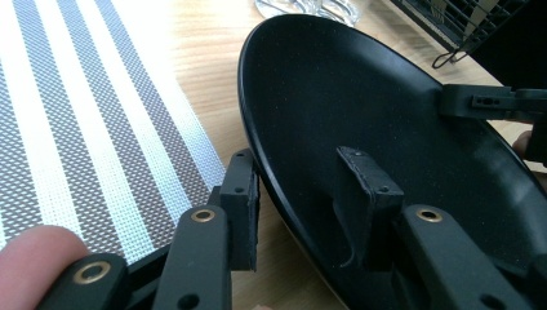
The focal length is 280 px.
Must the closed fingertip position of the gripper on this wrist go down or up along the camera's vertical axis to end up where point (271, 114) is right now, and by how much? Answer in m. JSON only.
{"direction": "up", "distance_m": 0.026}

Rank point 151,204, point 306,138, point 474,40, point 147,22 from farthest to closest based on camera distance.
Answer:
1. point 474,40
2. point 147,22
3. point 306,138
4. point 151,204

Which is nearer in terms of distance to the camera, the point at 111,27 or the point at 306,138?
the point at 306,138

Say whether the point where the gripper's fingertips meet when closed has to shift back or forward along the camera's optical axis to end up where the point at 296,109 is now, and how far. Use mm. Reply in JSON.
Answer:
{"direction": "forward", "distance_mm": 46}

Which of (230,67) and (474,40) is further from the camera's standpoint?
(474,40)

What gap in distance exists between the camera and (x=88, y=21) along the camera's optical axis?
7.29 inches

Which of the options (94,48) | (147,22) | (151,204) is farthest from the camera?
(147,22)

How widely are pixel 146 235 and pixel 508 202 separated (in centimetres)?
22.5

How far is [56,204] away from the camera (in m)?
0.117

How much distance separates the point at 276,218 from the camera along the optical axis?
5.88 inches

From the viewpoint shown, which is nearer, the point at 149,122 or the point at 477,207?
the point at 149,122

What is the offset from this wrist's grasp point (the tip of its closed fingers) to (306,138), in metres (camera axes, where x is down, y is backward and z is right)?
(-0.016, -0.039, 0.009)

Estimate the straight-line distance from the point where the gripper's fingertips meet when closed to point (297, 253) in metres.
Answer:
0.053

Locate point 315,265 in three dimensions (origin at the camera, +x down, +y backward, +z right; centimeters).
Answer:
(3.1, -7.8, 1.2)

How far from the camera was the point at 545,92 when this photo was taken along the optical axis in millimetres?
174

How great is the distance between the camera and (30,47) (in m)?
0.157

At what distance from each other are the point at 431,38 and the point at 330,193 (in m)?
0.406

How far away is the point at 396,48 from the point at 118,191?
0.352 metres

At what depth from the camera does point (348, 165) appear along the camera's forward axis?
3.57 inches

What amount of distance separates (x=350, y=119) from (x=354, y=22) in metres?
0.204

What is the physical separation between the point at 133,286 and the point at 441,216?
0.075 meters

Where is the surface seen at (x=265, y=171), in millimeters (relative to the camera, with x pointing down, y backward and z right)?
(5, -86, -2)

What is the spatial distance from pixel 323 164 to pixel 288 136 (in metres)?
0.027

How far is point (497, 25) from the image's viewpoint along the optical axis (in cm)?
34.9

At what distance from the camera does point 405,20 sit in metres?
0.430

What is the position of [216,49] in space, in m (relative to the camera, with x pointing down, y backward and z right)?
(-0.082, -0.217, -0.044)

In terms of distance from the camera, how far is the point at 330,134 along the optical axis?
0.170 metres
